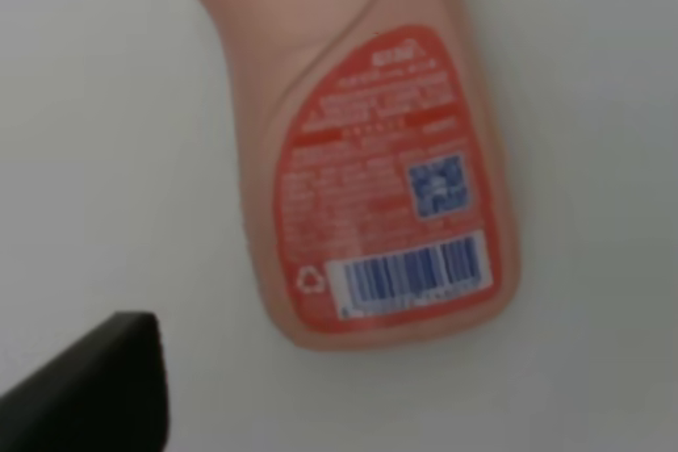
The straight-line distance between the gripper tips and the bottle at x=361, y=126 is 2 inches.
